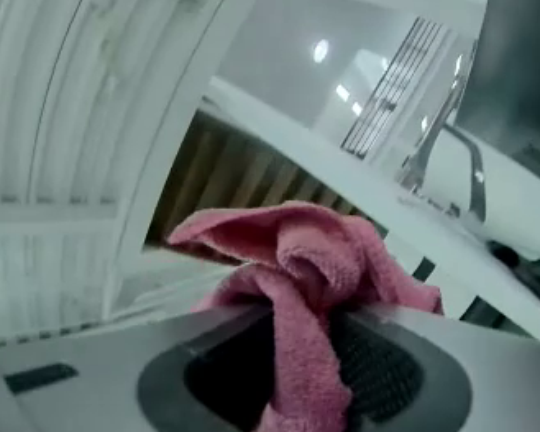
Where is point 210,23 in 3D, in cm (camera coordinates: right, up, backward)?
(-40.7, 117.8, -127.5)

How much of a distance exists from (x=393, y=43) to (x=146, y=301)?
8.246 meters

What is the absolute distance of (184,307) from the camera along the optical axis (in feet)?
10.714

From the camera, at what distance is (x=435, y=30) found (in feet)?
15.352

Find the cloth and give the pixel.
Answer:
[301, 294]

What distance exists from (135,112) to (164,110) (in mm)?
317

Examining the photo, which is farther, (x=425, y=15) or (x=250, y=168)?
(x=250, y=168)

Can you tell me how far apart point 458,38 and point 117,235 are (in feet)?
27.121

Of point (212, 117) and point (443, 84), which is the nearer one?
point (212, 117)

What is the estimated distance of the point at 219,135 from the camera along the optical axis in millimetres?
1993

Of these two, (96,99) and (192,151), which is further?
(192,151)

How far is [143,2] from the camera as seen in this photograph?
1139 millimetres

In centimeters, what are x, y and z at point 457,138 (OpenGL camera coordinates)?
(91.5, 35.8, -97.2)

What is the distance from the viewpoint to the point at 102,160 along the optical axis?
1686 mm

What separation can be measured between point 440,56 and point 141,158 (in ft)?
24.184

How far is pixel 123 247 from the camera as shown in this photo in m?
1.987

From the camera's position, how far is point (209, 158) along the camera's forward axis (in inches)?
82.82

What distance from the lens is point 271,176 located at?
2358 millimetres
